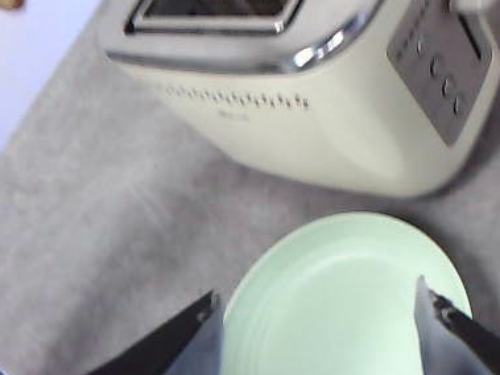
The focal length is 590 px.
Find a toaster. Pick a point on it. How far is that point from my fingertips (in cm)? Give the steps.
Where the fingertips would meet: at (322, 306), depth ≈ 13.4 cm
Toaster: at (329, 64), depth ≈ 31.7 cm
Ahead = object depth - fingertip depth = 31.7 - 13.4 = 18.3 cm
Right of the fingertips ≈ 0.3 cm
Down from the fingertips ≈ -9.4 cm
Straight-line distance = √(ahead² + right² + down²) = √(18.3² + 0.3² + (-9.4)²) = 20.6 cm
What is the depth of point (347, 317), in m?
0.433
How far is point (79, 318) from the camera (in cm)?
59.0
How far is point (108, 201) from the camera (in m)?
0.660
